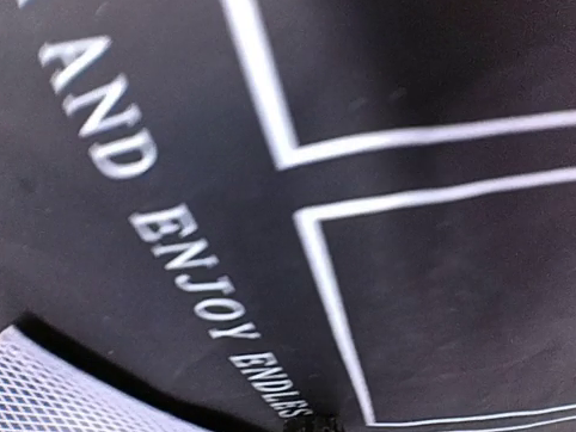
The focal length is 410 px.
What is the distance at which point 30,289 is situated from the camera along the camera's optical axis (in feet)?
0.210

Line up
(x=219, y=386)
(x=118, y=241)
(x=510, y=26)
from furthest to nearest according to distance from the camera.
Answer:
(x=219, y=386)
(x=118, y=241)
(x=510, y=26)

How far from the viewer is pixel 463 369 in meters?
0.069

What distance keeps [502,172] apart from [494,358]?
4.3cm

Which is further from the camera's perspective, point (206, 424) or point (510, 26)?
point (206, 424)

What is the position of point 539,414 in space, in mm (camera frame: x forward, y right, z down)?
(85, 66, 53)

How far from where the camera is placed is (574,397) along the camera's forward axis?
0.079 metres

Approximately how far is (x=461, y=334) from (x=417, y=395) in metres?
0.023

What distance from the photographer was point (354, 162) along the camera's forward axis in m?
0.044

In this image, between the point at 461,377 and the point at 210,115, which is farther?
the point at 461,377

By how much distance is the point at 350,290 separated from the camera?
57mm

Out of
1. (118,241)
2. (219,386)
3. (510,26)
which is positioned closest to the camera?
(510,26)

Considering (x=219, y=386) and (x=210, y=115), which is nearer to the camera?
(x=210, y=115)

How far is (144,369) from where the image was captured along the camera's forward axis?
0.076 metres

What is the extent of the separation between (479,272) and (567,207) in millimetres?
16

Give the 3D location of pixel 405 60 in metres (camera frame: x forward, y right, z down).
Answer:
(0.036, 0.011, -0.015)

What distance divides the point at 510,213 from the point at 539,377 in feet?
0.171

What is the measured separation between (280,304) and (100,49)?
0.139 ft

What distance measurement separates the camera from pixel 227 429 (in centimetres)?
9.2

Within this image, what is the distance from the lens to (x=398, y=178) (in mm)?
45

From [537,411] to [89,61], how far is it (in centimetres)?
11.8

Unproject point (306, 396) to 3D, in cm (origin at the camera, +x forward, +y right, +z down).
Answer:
(7.9, 0.4, 3.8)

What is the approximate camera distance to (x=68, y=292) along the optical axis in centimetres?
6.3
